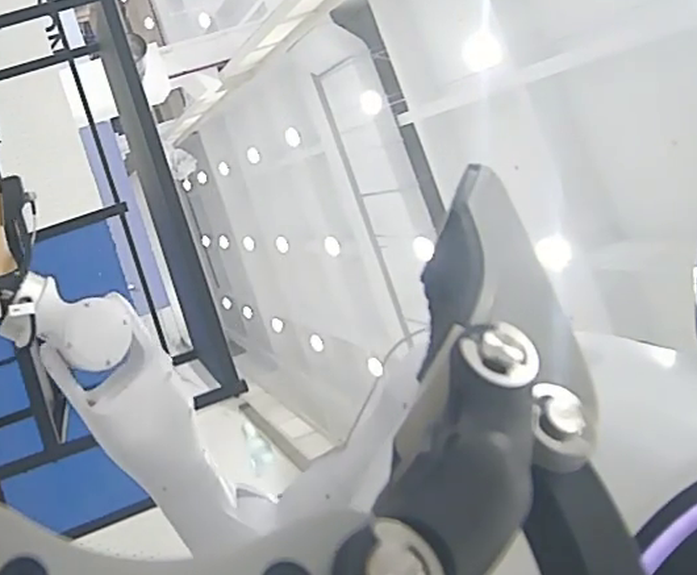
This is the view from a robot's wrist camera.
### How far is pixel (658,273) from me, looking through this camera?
590.9 centimeters

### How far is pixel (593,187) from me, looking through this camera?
610.2 centimeters

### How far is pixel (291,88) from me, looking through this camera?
654.1 centimeters

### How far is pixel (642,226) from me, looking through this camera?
602.8 centimeters

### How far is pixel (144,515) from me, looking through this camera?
332.3 centimeters

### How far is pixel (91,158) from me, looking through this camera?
316.5 centimeters

